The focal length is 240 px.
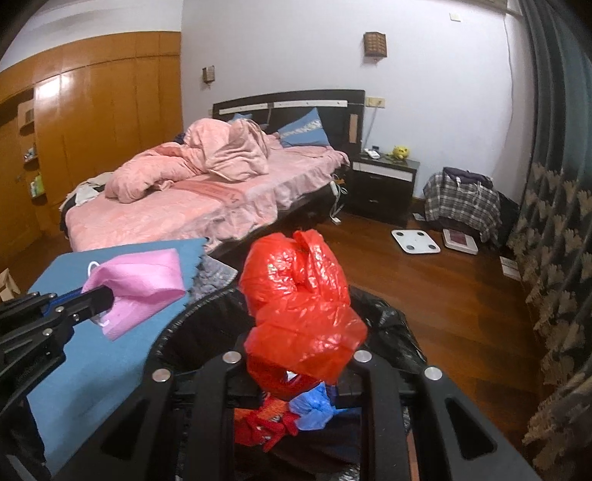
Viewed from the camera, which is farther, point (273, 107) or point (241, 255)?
point (273, 107)

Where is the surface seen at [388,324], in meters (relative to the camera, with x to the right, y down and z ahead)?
(0.122, 0.109, 0.278)

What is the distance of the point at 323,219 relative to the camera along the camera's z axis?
1.752 metres

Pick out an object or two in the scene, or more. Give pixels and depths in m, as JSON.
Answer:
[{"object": "crumpled red plastic bag", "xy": [298, 298], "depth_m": 0.089}]

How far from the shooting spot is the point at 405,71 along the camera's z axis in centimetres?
141.9

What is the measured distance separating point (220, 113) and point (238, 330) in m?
2.985

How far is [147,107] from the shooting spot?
8.240 ft

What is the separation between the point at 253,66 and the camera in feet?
6.941

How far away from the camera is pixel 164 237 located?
74.7 cm

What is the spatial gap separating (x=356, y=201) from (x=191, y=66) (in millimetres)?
3192

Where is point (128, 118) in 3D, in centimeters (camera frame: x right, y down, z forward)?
(-232.0, -174.3, 232.6)

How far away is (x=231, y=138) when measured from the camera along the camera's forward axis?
3.641 ft

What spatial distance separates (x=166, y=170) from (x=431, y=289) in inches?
62.58

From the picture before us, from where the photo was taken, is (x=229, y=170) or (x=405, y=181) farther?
(x=405, y=181)

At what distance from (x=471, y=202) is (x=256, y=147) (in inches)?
60.49

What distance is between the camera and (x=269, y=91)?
7.125 ft

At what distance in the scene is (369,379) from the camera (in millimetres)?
64

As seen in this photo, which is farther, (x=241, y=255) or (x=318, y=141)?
(x=318, y=141)
